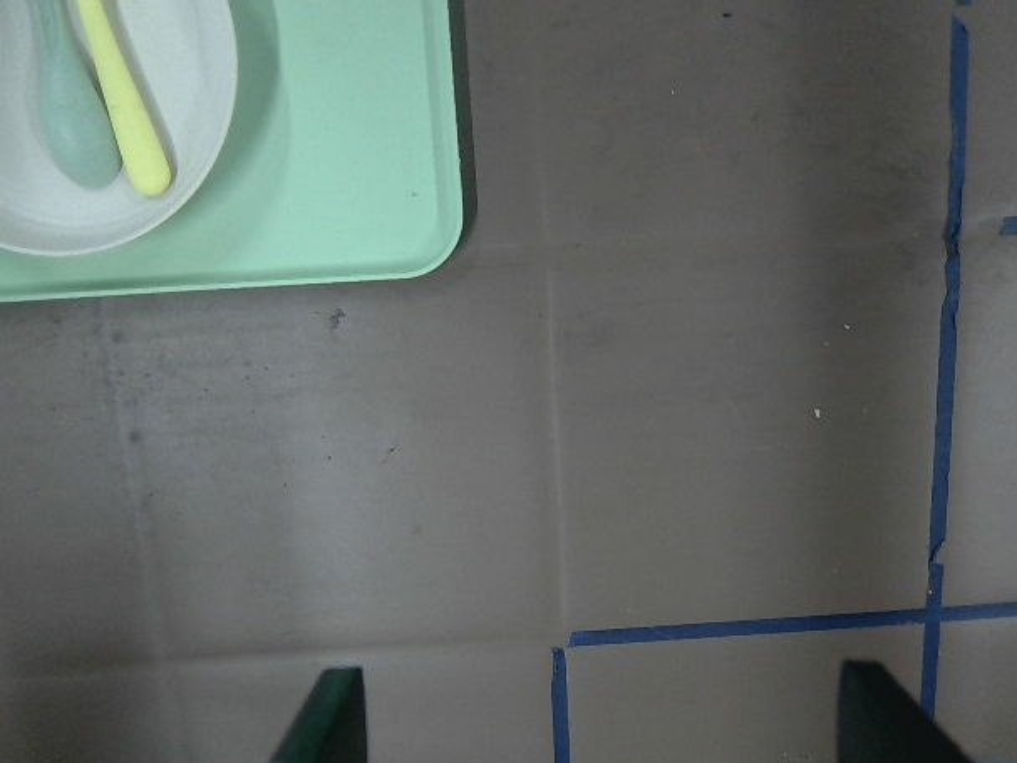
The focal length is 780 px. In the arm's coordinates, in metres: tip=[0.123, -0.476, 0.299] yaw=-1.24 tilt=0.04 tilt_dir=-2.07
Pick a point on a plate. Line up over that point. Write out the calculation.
Plate: pixel (180, 49)
Going straight down, the gripper lands at: (549, 435)
Offset right in the picture ≈ -0.187 m
Offset up in the picture ≈ 0.215 m
Picture right, in the arm's axes = (cos(yaw), sin(yaw)) = (cos(-1.24), sin(-1.24)) = (0.325, -0.946)
Picture up, in the arm's axes = (-sin(yaw), cos(yaw)) = (0.946, 0.325)
Move = offset right × picture right + offset up × picture up = -0.187 × (0.325, -0.946) + 0.215 × (0.946, 0.325) = (0.143, 0.247) m
Goal = tip + move = (0.123, -0.476) + (0.143, 0.247) = (0.266, -0.229) m
Distance to move = √(0.143² + 0.247²) = 0.285 m
Lined up to begin with (within 0.02 m)? 0.285 ≥ 0.02, so no
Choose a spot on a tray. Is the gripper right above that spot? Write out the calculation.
Tray: pixel (332, 185)
Going straight down, the gripper lands at: (549, 435)
Offset right in the picture ≈ -0.114 m
Offset up in the picture ≈ 0.144 m
Picture right, in the arm's axes = (cos(yaw), sin(yaw)) = (cos(-1.24), sin(-1.24)) = (0.325, -0.946)
Picture up, in the arm's axes = (-sin(yaw), cos(yaw)) = (0.946, 0.325)
Move = offset right × picture right + offset up × picture up = -0.114 × (0.325, -0.946) + 0.144 × (0.946, 0.325) = (0.099, 0.155) m
Goal = tip + move = (0.123, -0.476) + (0.099, 0.155) = (0.222, -0.321) m
Distance to move = √(0.099² + 0.155²) = 0.184 m
Lined up (within 0.02 m)? 0.184 ≥ 0.02, so no
